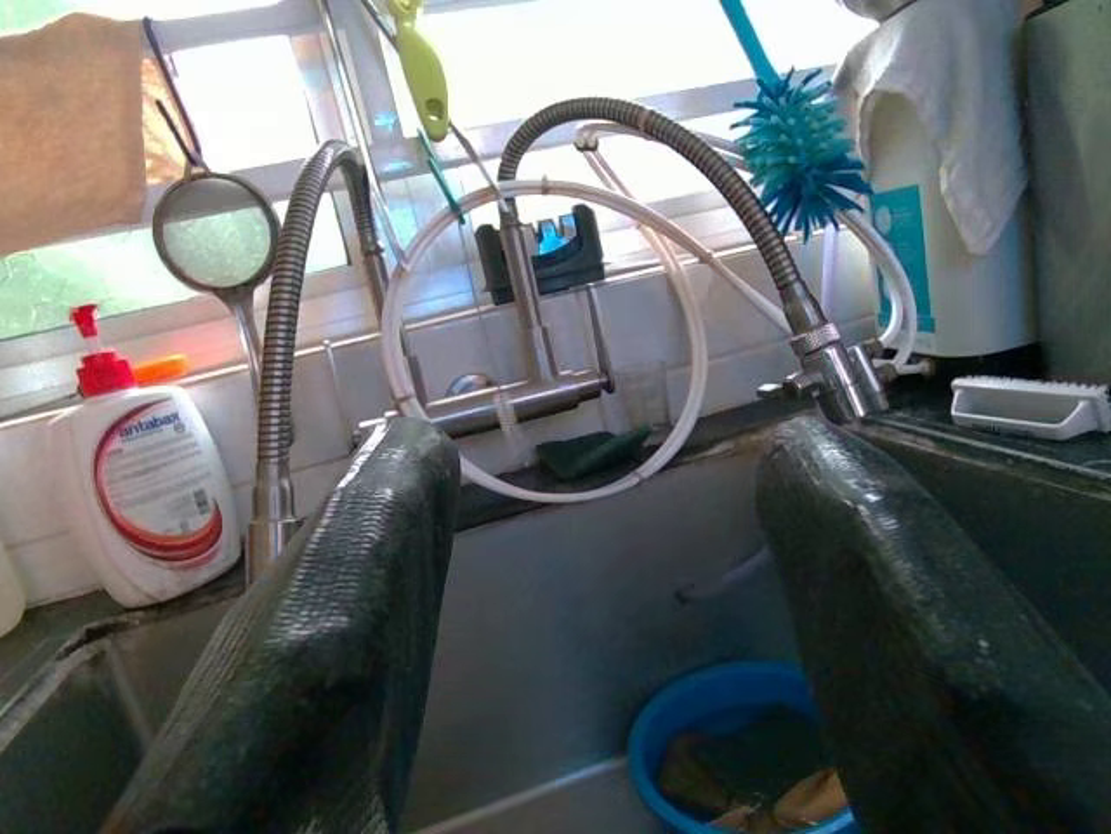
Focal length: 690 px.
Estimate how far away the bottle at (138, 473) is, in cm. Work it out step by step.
Real span: about 18.7 cm
Opposite edges: (82, 306), (179, 594)
Span in pixels = sqrt((179 - 82)^2 + (594 - 306)^2) = 304 px
Distance = focal length * real span / span in pixels = 690 * 18.7 / 304 = 42.4 cm
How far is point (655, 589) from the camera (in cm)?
50.0
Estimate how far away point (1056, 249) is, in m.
0.405
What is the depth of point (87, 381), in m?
0.420
